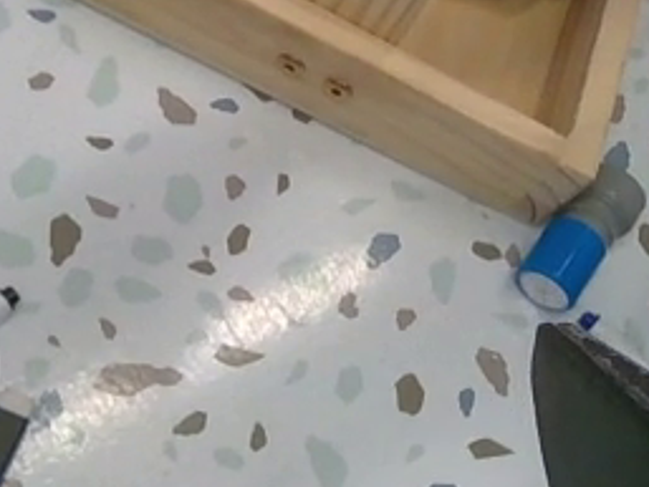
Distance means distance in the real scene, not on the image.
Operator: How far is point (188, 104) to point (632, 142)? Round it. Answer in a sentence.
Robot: In the real scene, point (188, 104) and point (632, 142) are separated by 22 centimeters, point to point.
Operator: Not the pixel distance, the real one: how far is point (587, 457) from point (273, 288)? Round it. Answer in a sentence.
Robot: The estimated distance from point (273, 288) to point (587, 457) is 28 centimeters.
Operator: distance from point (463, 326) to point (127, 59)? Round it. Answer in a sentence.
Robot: Measured in 3D, the distance from point (463, 326) to point (127, 59) is 18 centimeters.
